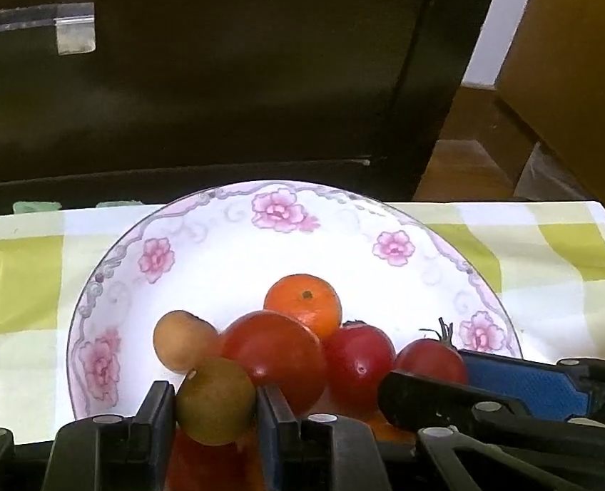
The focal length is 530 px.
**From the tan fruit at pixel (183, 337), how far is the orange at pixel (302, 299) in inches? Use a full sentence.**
The distance from the tan fruit at pixel (183, 337) to the orange at pixel (302, 299) is 2.0 inches.

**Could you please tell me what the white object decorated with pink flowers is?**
A plate

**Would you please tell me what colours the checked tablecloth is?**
Yellow-green and white

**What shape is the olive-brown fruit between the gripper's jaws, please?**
Round, like a ball

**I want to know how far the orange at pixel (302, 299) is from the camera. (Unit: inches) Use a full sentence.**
From the lens, the orange at pixel (302, 299) is about 8.4 inches away.

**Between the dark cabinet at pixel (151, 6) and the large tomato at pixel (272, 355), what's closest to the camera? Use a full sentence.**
Of the dark cabinet at pixel (151, 6) and the large tomato at pixel (272, 355), the shallower in depth is the large tomato.

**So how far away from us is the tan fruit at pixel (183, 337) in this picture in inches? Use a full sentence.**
From where the picture was taken, the tan fruit at pixel (183, 337) is about 7.7 inches away.

